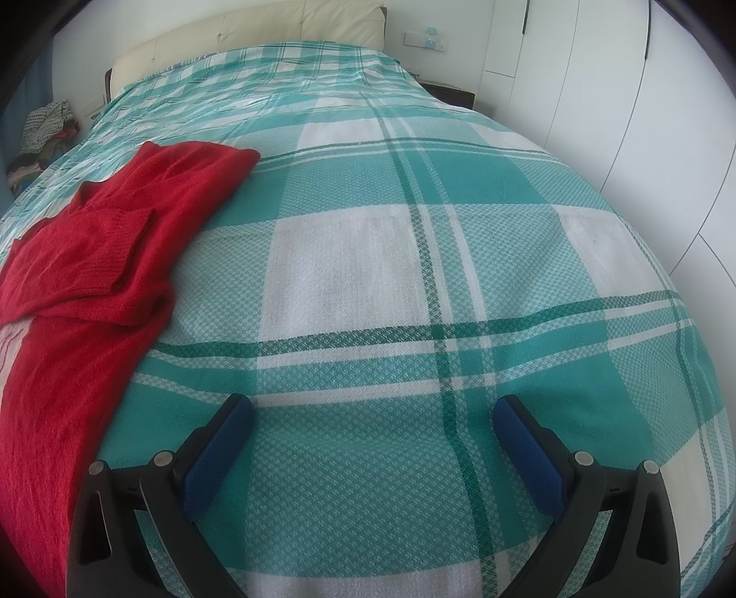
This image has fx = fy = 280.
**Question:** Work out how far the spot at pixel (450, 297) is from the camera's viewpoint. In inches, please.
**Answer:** ~4.6 inches

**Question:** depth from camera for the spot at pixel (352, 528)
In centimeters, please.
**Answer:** ~6.7 centimeters

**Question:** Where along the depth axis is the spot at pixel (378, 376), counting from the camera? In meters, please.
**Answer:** ~0.099 meters

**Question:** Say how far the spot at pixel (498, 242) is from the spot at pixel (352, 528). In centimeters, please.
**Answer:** ~14.1 centimeters

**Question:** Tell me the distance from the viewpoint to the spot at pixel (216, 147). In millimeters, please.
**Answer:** ~185 millimeters

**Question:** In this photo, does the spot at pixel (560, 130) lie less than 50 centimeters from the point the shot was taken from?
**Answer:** No

